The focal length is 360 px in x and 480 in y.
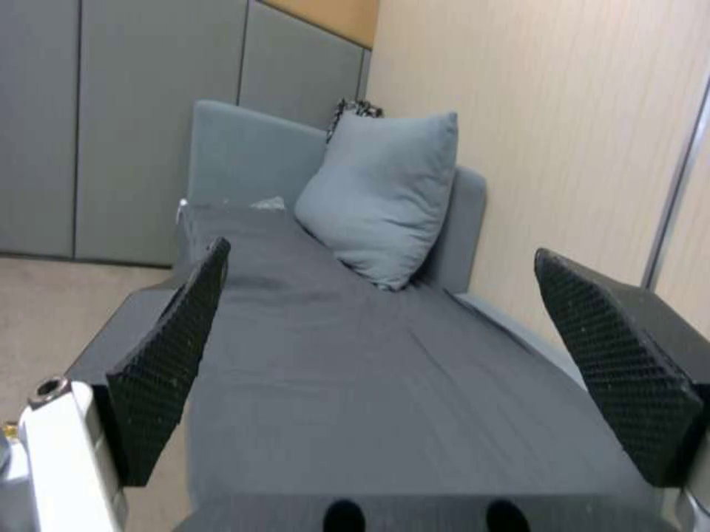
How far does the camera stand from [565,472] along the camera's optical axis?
49.2 cm

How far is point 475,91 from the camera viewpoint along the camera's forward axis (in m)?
1.131

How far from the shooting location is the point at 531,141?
954mm

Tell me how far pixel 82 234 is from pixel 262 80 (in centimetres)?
84.0

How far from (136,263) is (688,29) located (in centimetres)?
176.7

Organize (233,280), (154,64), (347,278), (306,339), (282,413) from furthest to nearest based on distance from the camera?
(154,64) > (347,278) > (233,280) > (306,339) > (282,413)

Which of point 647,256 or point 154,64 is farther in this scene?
point 154,64

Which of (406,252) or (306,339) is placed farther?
(406,252)

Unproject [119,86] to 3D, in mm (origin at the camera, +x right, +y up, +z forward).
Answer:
(-872, 495, 1308)

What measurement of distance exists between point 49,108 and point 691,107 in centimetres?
179.9

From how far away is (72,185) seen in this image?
131.2 cm

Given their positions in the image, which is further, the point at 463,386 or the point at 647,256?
the point at 647,256

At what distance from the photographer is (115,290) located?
1.304 metres

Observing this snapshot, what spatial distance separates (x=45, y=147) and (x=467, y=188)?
1.439 m

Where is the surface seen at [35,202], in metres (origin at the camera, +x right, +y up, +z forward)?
(-1.153, 0.170, 1.274)

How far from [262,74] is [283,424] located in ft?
4.456

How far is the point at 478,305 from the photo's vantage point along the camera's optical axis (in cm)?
100.4

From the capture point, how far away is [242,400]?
44.6 centimetres

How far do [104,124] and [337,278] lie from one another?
1.070 meters

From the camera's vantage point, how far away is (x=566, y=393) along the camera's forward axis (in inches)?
27.32

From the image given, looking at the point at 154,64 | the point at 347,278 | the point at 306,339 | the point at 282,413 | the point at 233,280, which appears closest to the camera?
the point at 282,413

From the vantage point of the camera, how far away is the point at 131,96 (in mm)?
1331

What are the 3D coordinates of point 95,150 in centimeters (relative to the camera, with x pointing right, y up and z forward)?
(-97.2, 32.3, 132.1)
